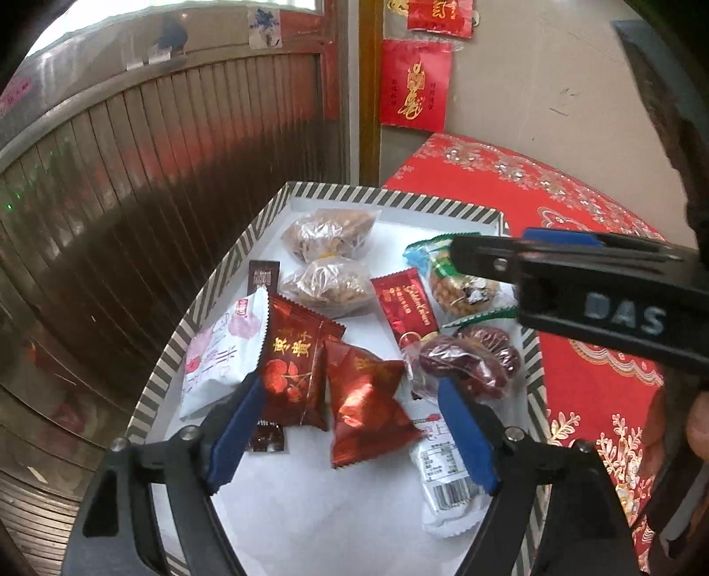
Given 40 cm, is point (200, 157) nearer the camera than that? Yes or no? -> Yes
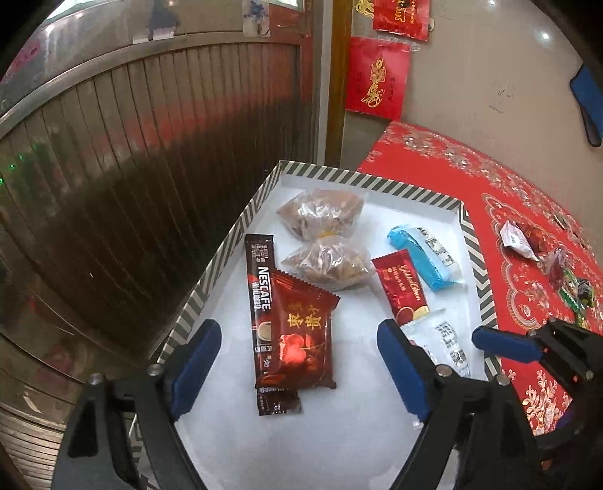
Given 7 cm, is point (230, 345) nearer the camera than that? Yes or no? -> No
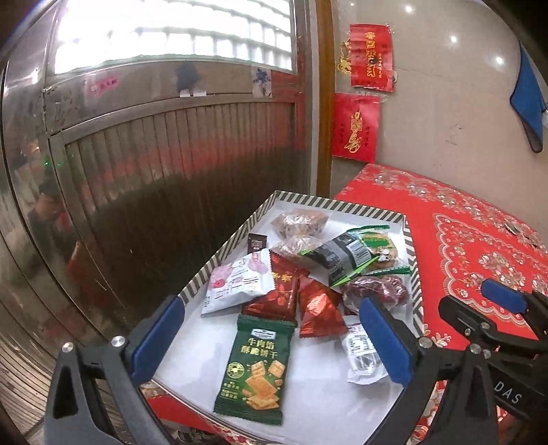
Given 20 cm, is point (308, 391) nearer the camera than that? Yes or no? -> Yes
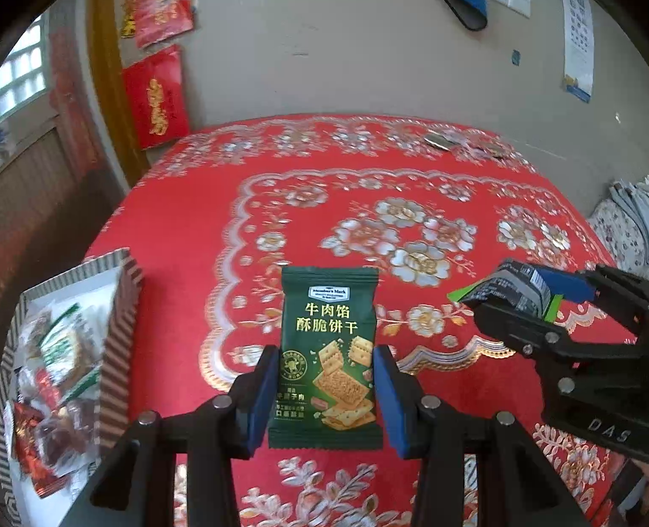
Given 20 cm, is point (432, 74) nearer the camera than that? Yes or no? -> No
